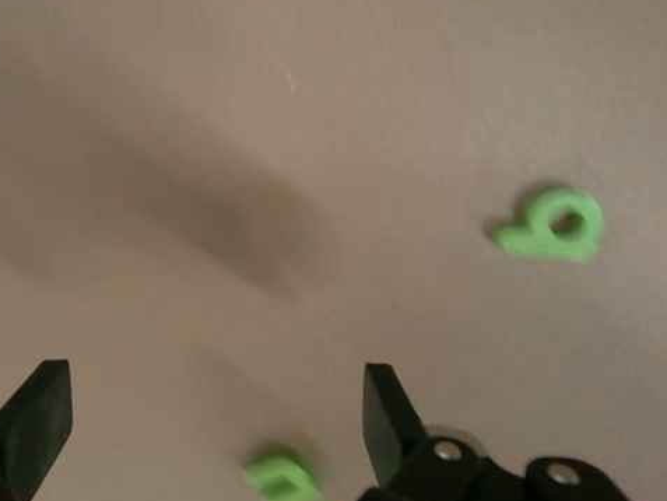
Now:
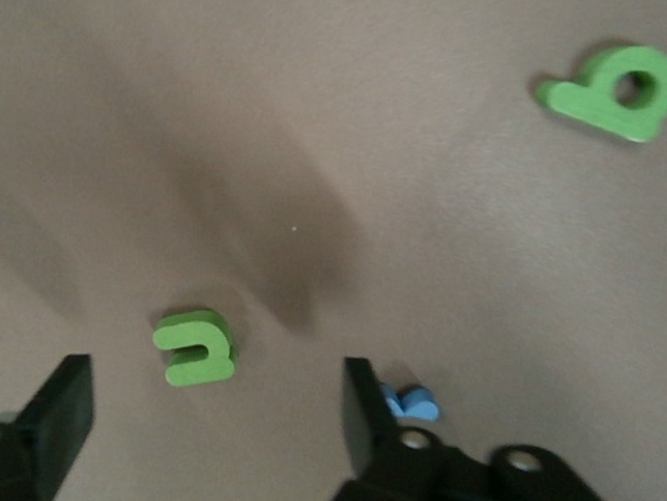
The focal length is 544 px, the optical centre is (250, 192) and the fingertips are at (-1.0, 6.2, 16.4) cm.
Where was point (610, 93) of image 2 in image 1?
[547, 227]
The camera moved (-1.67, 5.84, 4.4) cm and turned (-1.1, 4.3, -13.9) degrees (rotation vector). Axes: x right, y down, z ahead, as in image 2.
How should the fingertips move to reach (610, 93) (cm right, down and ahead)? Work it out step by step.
Match in image 1: (547, 227)
Lens distortion: small
Without the rotation = (547, 227) rotated by (1.1, -4.3, 13.9) degrees = (481, 278)
Parallax in y = 278 − 93 = 185 px
Pixels from centre = 278 − 192 = 86 px
Depth = (focal length × move down − pixels from centre × move ahead) ÷ parallax = (544 × 5.84 − 86 × 4.4) ÷ 185 = (3176.96 − 378.4) ÷ 185 = 2798.56 ÷ 185 = 15.1 cm
Right of the camera = (x − centre x) × depth ÷ focal length = (610 − 250) × 15.1 ÷ 544 = 10.0 cm
Down from the camera = (y − centre y) × depth ÷ focal length = (93 − 192) × 15.1 ÷ 544 = -2.7 cm
Offset = (right, down, depth) − fingertips = (10.0, -2.7, 15.1) − (-1.0, 6.2, 16.4) = (11.0, -8.9, -1.3) cm
Between the fingers? no
